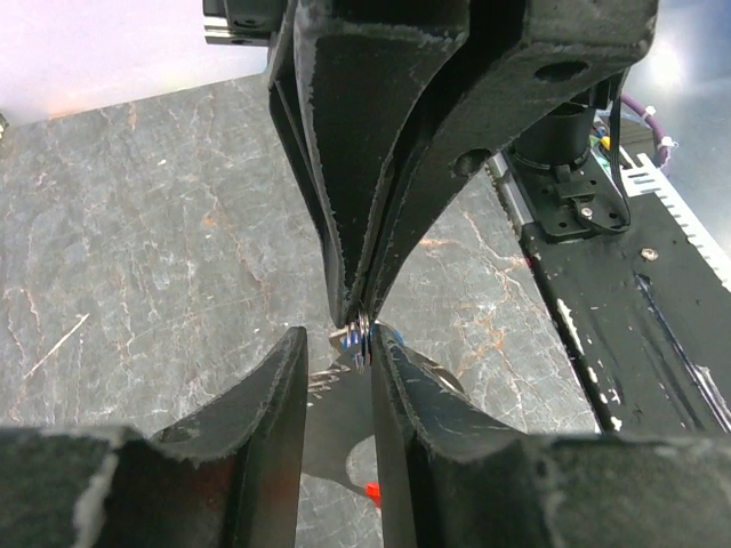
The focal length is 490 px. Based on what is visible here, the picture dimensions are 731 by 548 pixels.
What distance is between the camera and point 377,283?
5.58 inches

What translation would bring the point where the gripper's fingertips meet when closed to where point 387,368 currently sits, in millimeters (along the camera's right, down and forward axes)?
(13, 1, -42)

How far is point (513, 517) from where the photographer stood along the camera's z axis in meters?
0.037

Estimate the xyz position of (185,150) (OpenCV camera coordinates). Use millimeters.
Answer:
(-202, -139, 544)

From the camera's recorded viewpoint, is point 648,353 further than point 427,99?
Yes

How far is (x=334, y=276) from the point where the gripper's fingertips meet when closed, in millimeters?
18

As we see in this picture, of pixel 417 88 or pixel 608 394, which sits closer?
pixel 417 88

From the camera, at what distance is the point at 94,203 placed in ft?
1.658

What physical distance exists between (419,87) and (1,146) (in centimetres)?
71.7

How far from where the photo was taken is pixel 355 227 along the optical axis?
12.0 centimetres

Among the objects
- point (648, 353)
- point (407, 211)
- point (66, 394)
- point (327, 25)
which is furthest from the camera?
point (66, 394)

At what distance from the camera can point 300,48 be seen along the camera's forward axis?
0.067 m

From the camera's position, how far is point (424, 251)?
41.0 centimetres

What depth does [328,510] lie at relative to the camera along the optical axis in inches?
11.61

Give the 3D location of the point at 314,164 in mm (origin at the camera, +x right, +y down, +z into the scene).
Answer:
(-10, -22, 100)

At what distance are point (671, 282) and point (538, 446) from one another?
1.268 feet

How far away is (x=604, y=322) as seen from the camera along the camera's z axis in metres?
0.349

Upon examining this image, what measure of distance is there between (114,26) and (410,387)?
68.3cm

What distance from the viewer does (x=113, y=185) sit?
522mm

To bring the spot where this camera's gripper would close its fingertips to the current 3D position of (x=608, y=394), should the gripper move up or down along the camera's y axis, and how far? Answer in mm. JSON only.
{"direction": "down", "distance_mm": 57}

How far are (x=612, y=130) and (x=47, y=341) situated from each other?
0.493 meters

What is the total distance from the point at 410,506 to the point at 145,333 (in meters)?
0.377

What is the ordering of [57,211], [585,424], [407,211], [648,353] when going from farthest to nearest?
[57,211], [648,353], [585,424], [407,211]

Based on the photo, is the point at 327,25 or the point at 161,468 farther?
the point at 327,25

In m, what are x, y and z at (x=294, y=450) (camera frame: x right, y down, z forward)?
(-0.015, 0.038, 0.105)

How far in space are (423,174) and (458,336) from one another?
0.871 feet

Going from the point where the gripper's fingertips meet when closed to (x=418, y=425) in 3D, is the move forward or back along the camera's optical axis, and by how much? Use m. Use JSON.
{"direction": "back", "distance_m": 0.072}
